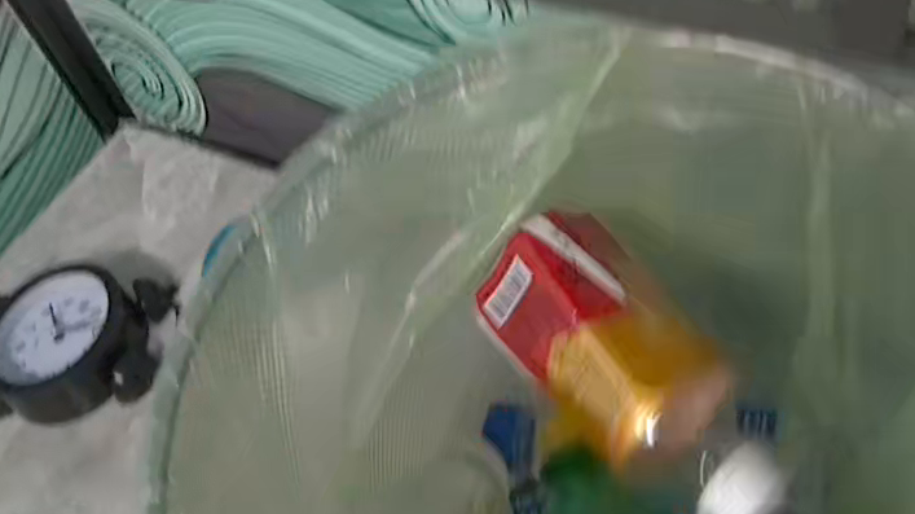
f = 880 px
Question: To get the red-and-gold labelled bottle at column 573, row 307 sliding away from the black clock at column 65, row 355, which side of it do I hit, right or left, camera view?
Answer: left

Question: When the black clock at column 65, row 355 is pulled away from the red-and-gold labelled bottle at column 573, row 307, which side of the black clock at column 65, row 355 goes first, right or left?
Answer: left

